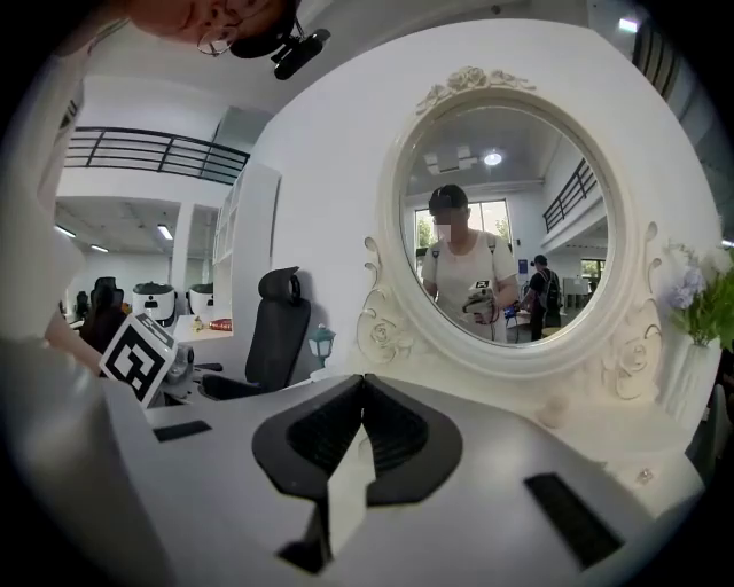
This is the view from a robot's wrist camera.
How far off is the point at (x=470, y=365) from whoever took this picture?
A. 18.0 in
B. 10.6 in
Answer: B. 10.6 in
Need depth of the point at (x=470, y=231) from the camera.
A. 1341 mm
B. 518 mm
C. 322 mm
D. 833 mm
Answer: C. 322 mm
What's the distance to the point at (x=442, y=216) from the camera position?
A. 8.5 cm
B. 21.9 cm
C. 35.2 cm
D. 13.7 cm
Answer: C. 35.2 cm
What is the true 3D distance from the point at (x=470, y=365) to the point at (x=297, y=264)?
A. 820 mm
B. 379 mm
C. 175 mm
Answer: A. 820 mm
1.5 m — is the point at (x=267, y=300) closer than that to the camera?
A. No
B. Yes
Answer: B. Yes
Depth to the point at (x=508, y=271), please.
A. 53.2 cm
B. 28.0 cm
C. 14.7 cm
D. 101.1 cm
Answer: B. 28.0 cm
